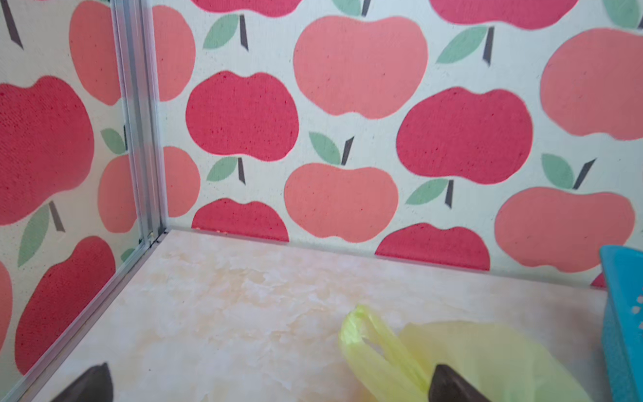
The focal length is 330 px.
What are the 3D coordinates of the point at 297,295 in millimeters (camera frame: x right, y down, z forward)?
(-37, 120, 450)

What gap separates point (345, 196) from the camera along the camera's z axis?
56.1 centimetres

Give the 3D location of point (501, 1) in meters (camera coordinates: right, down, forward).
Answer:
(0.226, -0.242, 0.462)

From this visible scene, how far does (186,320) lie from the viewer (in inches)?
14.95

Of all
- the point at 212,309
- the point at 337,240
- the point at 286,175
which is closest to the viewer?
the point at 212,309

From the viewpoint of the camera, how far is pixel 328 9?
457 millimetres

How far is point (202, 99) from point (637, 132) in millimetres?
620

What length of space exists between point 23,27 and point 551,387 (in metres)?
0.507

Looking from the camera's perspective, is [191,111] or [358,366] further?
[191,111]

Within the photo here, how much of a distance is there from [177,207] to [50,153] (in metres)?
0.251

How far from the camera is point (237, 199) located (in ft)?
1.853

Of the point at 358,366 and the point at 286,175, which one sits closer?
the point at 358,366

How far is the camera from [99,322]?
0.353 meters

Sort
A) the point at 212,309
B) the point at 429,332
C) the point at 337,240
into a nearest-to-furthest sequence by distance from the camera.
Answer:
the point at 429,332
the point at 212,309
the point at 337,240

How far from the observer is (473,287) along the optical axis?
20.63 inches

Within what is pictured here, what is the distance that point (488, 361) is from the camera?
0.230 m

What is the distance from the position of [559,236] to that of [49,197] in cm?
72.6

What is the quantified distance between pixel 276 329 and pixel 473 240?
36.5 cm

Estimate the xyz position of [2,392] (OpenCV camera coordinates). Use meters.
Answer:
(-0.339, 0.192, 0.302)

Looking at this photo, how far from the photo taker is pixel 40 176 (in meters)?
0.320

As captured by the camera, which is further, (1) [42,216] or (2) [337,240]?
(2) [337,240]

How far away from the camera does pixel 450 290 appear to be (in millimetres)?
510

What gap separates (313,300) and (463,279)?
24.1cm
